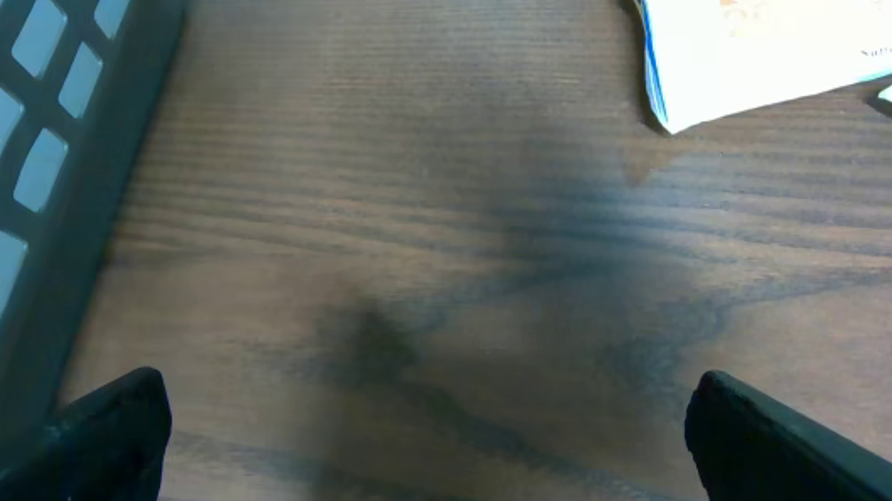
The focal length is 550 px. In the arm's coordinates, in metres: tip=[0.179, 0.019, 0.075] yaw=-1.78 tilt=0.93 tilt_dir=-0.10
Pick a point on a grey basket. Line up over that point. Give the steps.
Grey basket: pixel (32, 26)
Going straight down, the gripper lands at: (456, 437)
Offset right in the image ≈ -0.120 m
Offset up in the image ≈ 0.106 m
Image right, in the arm's axes = (cos(yaw), sin(yaw)) = (cos(-1.78), sin(-1.78)) = (-0.208, -0.978)
Image up, in the arm's axes = (-sin(yaw), cos(yaw)) = (0.978, -0.208)
Move = offset right × image right + offset up × image up = -0.120 × (-0.208, -0.978) + 0.106 × (0.978, -0.208) = (0.129, 0.095) m
Target = tip + move = (0.179, 0.019) + (0.129, 0.095) = (0.308, 0.114) m
Distance to move = √(0.129² + 0.095²) = 0.160 m
Lined up already (within 0.02 m)? 0.160 ≥ 0.02, so no
